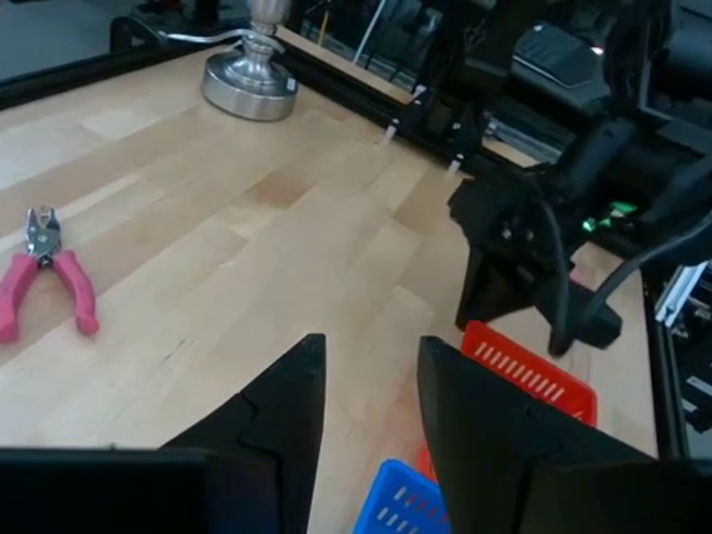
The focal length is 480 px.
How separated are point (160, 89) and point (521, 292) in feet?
1.658

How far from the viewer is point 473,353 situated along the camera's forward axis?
41.2cm

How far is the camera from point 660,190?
321mm

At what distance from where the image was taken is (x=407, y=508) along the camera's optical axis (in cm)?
29.5

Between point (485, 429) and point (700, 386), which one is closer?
point (485, 429)

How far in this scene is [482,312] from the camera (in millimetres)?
422

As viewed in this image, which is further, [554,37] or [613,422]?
[554,37]

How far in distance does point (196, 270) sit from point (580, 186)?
0.311 metres

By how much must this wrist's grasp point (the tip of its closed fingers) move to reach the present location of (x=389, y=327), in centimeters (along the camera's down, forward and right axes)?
(3.6, 34.3, 2.8)

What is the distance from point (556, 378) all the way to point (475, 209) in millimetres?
155

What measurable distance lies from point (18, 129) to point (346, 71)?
55.1 centimetres

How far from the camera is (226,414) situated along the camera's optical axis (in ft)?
0.219

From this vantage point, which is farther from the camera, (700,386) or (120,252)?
(700,386)

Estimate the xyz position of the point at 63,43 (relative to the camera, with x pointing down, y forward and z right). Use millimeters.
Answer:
(-1172, 2411, -1537)

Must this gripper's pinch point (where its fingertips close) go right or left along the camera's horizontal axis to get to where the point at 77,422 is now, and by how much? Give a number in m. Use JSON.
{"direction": "left", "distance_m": 0.180}

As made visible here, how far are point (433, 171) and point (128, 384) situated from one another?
522 millimetres

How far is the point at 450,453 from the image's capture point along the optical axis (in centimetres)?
8.5

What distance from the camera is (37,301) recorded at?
33.7cm

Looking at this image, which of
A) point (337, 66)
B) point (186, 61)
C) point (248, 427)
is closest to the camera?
point (248, 427)

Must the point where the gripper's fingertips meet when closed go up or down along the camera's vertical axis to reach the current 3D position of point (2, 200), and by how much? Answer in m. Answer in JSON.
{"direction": "up", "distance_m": 0.077}

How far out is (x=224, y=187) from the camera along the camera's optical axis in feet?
1.669

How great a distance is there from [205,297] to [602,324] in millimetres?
303

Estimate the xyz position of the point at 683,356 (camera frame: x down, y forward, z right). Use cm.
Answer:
(13.4, 73.8, 48.4)

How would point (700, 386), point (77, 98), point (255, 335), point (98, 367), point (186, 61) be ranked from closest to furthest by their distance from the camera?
point (98, 367) < point (255, 335) < point (77, 98) < point (186, 61) < point (700, 386)

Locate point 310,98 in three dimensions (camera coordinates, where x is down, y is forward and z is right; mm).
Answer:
(-259, 738, -71)

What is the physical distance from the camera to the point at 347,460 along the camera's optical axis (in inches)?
13.50

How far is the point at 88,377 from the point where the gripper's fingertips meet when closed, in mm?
280
